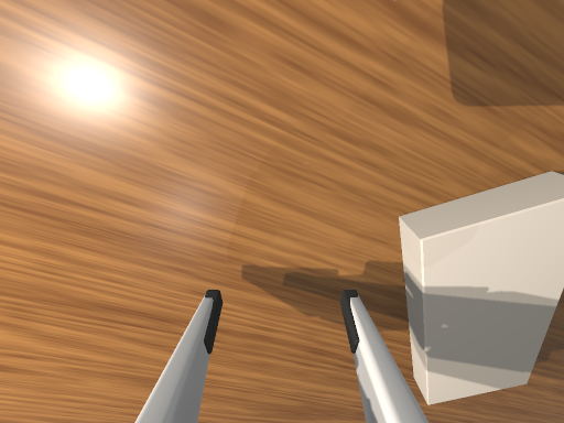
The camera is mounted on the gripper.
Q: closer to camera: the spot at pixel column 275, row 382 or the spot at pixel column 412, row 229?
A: the spot at pixel column 412, row 229
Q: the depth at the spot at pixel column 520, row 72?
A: approx. 10.1 cm
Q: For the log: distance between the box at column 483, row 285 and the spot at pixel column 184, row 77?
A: approx. 17.8 cm
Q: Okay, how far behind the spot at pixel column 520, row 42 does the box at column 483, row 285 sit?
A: approx. 3.6 cm
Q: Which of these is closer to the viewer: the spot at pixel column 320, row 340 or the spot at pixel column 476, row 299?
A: the spot at pixel column 476, row 299
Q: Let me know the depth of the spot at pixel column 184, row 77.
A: approx. 9.4 cm
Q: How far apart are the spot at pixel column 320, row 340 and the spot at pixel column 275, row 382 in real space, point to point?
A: approx. 6.7 cm
